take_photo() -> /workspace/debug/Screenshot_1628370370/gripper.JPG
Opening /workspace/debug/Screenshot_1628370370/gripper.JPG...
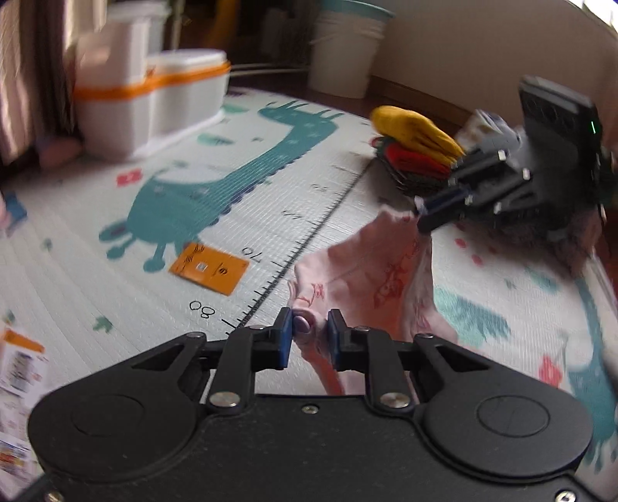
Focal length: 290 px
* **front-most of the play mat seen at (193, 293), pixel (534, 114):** pixel (534, 114)
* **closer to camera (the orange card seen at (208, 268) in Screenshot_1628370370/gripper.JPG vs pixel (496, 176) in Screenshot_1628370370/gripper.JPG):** pixel (496, 176) in Screenshot_1628370370/gripper.JPG
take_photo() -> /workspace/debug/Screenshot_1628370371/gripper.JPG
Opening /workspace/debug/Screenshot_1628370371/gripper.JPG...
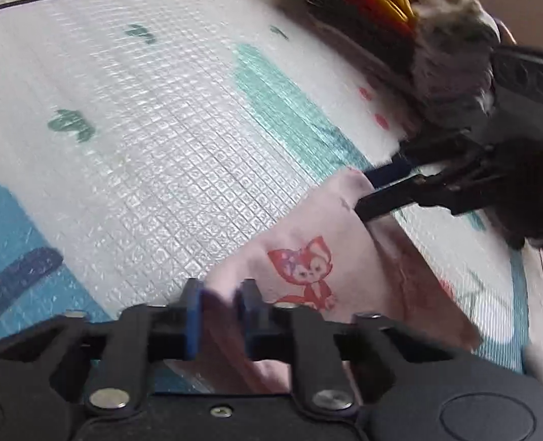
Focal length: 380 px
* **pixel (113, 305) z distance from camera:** 157 mm
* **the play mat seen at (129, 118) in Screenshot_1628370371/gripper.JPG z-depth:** 220 mm
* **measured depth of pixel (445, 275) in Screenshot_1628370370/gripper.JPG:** 388 mm
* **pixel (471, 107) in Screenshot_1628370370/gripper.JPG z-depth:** 1165 mm
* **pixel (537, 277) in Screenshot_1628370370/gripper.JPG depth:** 425 mm
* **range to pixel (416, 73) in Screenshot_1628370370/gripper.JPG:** 1199 mm
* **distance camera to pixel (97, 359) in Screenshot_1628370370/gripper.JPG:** 214 mm
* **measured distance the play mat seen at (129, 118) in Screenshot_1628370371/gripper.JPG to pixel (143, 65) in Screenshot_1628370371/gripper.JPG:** 62 mm
